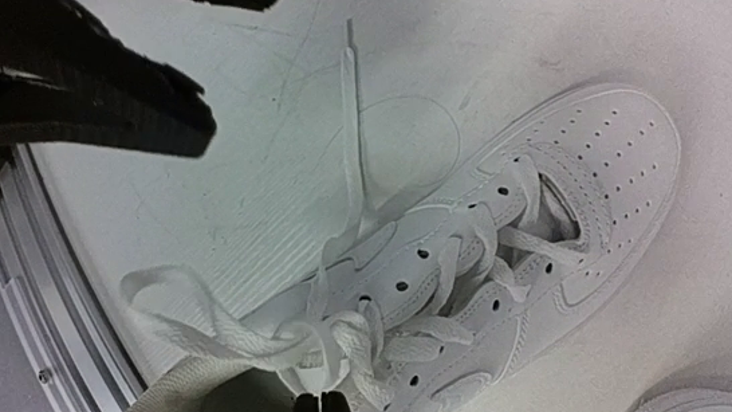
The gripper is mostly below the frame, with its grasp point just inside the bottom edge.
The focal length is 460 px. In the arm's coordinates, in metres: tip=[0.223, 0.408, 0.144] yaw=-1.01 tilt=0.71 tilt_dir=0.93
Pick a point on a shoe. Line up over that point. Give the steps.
Shoe: pixel (437, 307)
Going straight down, the gripper lands at: (368, 370)
Gap right in the picture ≈ 0.020 m
Gap up in the picture ≈ 0.017 m
Picture right, in the arm's axes = (cos(yaw), sin(yaw)) = (cos(-1.01), sin(-1.01)) = (0.532, -0.847)
Picture up, in the arm's axes = (-sin(yaw), cos(yaw)) = (0.847, 0.532)
Move = gap right × picture right + gap up × picture up = 0.020 × (0.532, -0.847) + 0.017 × (0.847, 0.532) = (0.025, -0.008) m
Target = tip + move = (0.223, 0.408) + (0.025, -0.008) = (0.248, 0.400) m
Length of the move = √(0.025² + (-0.008)²) = 0.026 m
Lined up before the move (within 0.02 m)? 0.026 ≥ 0.02, so no
